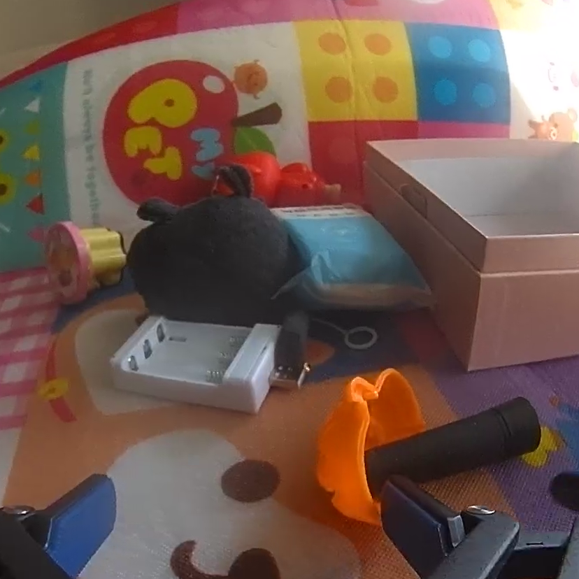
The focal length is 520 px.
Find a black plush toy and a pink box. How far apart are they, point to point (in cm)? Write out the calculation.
Black plush toy: pixel (215, 259), depth ≈ 26.1 cm
Pink box: pixel (533, 240), depth ≈ 19.9 cm
Gap across the image ≈ 14.1 cm
Depth gap = 26.1 - 19.9 = 6.2 cm
Total distance = sqrt(gap across the image^2 + depth gap^2) = sqrt(14.1^2 + 6.2^2) = 15.4 cm
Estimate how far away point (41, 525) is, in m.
0.105
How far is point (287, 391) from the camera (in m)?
0.247
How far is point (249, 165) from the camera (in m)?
0.367
